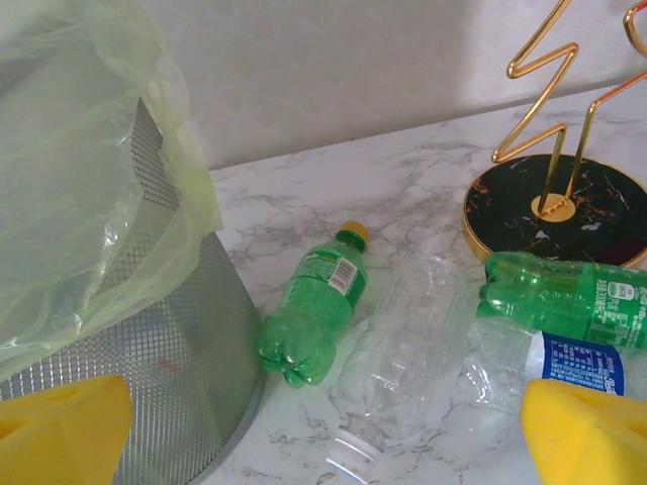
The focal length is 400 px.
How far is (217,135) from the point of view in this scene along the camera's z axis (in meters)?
0.531

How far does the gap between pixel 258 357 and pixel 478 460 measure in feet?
0.568

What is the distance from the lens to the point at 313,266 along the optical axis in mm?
328

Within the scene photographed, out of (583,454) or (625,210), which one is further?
(625,210)

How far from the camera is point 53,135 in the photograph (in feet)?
0.364

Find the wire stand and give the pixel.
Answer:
[554,207]

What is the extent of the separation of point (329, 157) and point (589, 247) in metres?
0.308

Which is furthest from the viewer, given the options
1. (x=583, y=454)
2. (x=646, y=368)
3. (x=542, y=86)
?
(x=542, y=86)

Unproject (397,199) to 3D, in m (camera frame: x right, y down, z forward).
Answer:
(0.082, -0.051, 0.437)

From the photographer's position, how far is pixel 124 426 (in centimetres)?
9.2

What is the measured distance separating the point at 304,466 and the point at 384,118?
0.414 metres

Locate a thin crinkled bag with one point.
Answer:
[81,152]

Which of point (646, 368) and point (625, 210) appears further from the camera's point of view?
point (625, 210)

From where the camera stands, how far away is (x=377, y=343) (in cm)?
30.0

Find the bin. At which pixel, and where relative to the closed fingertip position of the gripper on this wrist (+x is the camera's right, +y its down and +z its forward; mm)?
(171, 333), offset (-84, 12, 124)

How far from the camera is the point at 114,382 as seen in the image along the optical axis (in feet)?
0.289

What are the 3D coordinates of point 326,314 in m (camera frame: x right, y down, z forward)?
(0.002, 0.053, 0.308)

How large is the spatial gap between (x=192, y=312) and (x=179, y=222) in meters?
0.068

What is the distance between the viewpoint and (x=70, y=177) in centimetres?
11.4

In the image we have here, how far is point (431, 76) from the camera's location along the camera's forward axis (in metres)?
0.480
